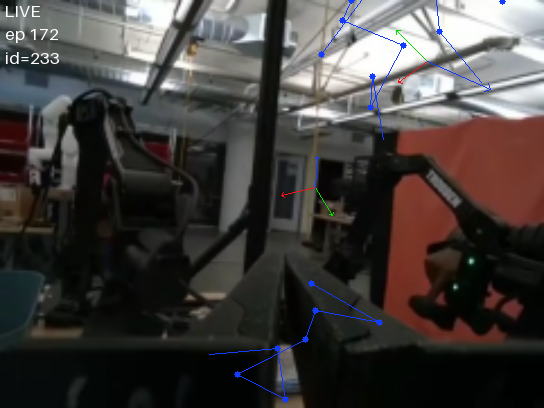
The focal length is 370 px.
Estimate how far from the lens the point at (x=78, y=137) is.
About 58 cm.
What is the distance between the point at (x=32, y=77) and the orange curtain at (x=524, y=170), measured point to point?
About 513 cm.
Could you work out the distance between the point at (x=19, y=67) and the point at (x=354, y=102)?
About 430 cm.
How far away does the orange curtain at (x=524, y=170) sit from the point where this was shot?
About 212 cm.
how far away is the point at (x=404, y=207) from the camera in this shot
About 276 cm.
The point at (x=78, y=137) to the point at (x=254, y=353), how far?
About 65 cm.
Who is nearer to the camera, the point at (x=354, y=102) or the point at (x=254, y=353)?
The point at (x=254, y=353).
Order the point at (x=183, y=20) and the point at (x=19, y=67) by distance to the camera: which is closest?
The point at (x=183, y=20).
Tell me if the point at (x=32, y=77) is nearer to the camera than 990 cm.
Yes.
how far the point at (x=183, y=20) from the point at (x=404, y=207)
About 242 cm.
